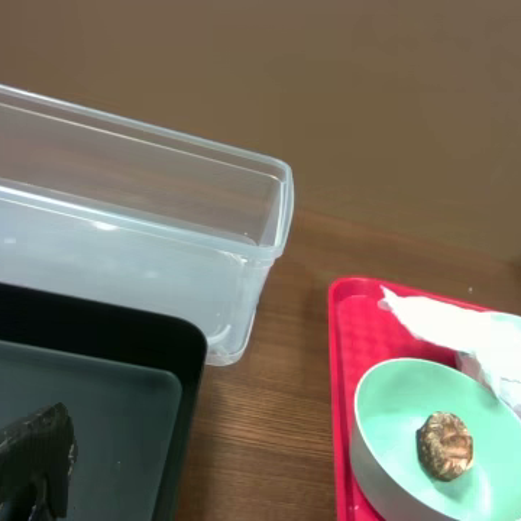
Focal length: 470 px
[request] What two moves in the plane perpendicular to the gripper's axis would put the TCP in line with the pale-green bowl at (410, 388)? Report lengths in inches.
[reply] right 2.9 inches, down 6.1 inches
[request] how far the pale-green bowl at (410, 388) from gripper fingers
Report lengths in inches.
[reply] about 10.0 inches
